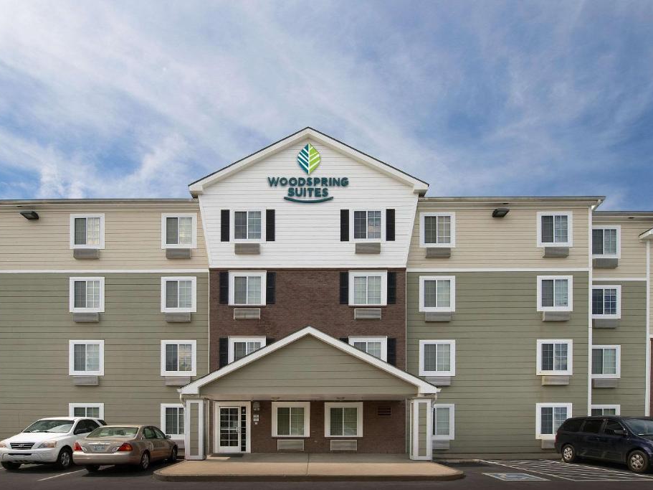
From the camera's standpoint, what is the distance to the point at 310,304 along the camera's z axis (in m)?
25.6

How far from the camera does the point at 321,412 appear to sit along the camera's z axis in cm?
2507

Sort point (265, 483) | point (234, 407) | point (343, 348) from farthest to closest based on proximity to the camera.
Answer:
point (234, 407), point (343, 348), point (265, 483)

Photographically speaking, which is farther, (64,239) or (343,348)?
(64,239)

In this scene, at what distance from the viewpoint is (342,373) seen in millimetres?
21396

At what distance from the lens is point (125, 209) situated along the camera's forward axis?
86.8ft

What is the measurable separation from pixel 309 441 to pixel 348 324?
496 cm

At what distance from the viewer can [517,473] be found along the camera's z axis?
64.8 feet

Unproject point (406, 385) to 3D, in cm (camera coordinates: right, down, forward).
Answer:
(278, 488, 2144)

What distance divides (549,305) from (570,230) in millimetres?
3325

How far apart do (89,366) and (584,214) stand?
22.1m

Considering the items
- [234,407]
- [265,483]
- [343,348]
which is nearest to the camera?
[265,483]

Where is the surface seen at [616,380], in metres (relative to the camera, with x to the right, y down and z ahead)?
(12.42, 5.81, 26.73)

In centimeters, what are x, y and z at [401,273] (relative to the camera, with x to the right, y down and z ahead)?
(311, 120, 2581)

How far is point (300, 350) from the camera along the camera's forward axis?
21.5 metres

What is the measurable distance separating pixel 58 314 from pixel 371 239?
1377 centimetres

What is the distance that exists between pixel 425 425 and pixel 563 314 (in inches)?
342

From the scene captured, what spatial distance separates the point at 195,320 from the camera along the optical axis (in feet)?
85.2

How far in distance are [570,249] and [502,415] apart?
760 centimetres

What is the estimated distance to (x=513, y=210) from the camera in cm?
2668

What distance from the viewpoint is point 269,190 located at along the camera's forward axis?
2610 cm

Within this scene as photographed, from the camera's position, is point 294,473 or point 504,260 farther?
point 504,260

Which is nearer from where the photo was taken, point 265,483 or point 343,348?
point 265,483
